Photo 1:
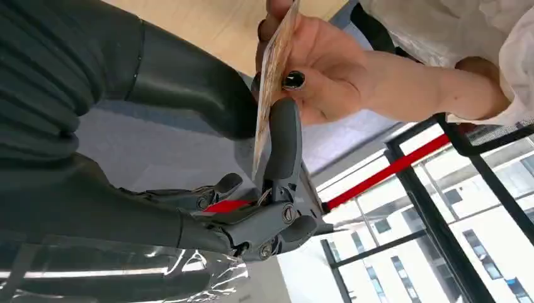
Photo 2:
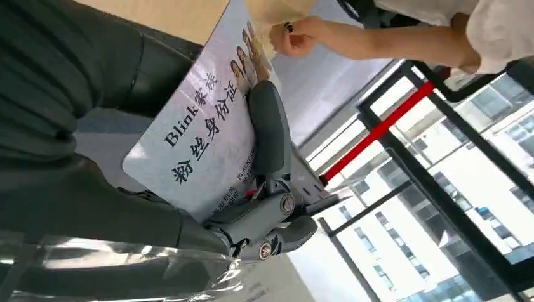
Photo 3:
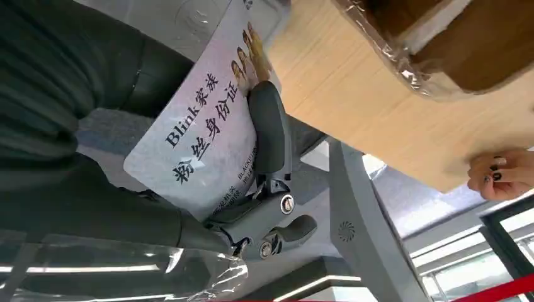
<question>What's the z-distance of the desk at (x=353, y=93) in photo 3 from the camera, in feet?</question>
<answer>approximately 0.9 feet</answer>
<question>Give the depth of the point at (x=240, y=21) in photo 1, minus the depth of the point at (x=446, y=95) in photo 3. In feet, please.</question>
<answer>1.2 feet</answer>
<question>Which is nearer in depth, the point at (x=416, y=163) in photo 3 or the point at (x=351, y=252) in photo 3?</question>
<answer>the point at (x=416, y=163) in photo 3</answer>
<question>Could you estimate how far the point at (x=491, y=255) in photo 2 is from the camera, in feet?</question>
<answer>approximately 8.9 feet</answer>
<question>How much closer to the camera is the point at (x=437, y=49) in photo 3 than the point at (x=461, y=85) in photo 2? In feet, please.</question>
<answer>2.7 feet</answer>
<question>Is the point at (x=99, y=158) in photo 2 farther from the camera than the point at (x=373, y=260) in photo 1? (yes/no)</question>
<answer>no</answer>
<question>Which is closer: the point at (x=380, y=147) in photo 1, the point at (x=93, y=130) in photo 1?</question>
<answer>the point at (x=93, y=130) in photo 1</answer>
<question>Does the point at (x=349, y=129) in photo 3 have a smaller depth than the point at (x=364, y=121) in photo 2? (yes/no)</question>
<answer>yes</answer>
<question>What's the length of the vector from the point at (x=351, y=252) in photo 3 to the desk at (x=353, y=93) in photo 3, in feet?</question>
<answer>approximately 3.5 feet</answer>
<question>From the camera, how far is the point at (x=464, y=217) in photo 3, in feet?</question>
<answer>approximately 9.7 feet</answer>
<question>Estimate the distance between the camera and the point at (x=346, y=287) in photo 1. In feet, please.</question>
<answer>approximately 11.7 feet</answer>
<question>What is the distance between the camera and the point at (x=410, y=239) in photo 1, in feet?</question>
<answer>approximately 10.6 feet</answer>
